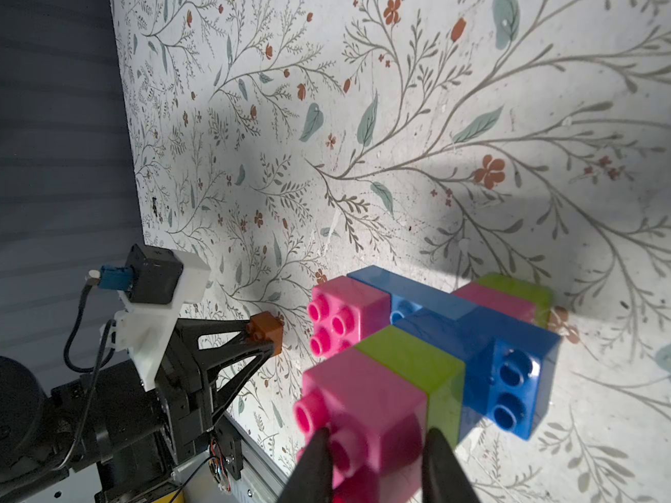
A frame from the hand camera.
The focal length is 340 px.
For pointing at the pink brick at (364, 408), the required shift in the wrist image is up.
